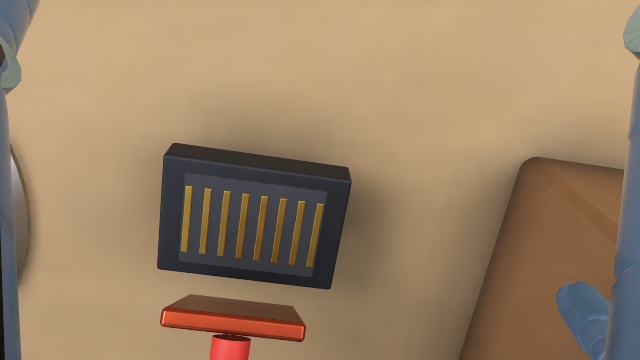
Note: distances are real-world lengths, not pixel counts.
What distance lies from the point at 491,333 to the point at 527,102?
14.7 cm

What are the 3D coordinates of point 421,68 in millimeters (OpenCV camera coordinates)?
(59, -65, 311)

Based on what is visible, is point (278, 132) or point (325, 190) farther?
point (278, 132)

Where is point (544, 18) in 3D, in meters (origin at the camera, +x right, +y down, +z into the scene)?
(0.127, -0.092, 0.303)

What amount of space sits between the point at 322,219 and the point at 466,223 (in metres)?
0.112

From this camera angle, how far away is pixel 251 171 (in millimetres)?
280

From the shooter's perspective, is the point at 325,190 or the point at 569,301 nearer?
the point at 569,301

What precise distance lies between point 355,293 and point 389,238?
4.7 cm

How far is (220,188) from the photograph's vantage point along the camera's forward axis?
28.2 centimetres

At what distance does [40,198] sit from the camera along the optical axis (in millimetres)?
333

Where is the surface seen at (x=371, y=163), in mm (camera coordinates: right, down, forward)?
(32, -10, 332)

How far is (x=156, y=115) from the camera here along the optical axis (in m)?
0.316

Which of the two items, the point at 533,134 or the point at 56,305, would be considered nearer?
the point at 533,134

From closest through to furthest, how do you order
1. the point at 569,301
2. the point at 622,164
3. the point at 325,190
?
the point at 569,301 → the point at 325,190 → the point at 622,164

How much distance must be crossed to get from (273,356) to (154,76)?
0.694 feet

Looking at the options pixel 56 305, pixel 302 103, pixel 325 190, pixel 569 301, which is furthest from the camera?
pixel 56 305

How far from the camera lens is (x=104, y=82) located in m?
0.308

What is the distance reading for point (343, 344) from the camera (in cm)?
38.3

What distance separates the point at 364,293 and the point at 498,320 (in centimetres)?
8.8

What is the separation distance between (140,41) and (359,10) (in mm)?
124

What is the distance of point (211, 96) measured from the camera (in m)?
0.313

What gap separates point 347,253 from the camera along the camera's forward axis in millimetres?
355

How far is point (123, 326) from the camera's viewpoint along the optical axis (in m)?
0.371
